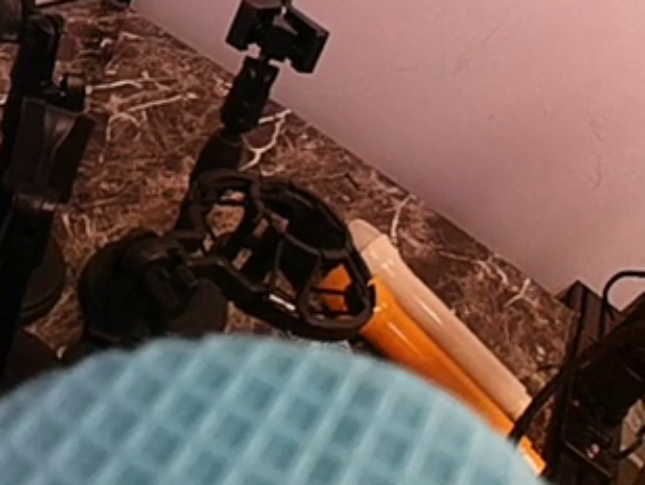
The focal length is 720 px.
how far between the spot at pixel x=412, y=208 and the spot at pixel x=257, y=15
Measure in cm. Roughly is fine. 46 cm.
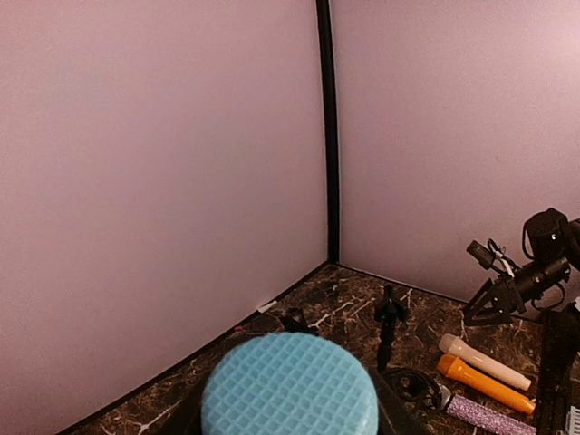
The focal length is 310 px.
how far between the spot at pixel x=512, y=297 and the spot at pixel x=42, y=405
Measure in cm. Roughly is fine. 86 cm.
